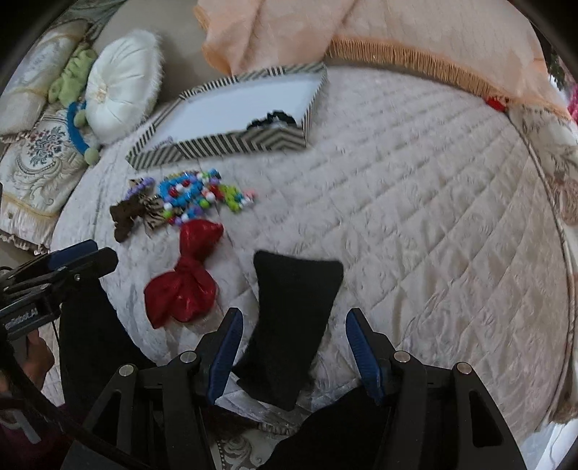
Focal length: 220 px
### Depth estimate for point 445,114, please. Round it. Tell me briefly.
The depth is 23 cm.

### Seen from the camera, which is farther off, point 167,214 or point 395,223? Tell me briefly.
Point 167,214 is further.

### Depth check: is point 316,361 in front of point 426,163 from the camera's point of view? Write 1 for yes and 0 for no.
1

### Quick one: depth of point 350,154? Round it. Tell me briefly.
Point 350,154 sits about 22 cm away.

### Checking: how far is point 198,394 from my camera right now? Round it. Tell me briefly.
Looks like 6 cm.

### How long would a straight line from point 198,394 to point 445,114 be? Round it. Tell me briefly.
approx 41 cm

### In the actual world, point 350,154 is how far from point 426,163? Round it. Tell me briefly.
Somewhere around 9 cm.

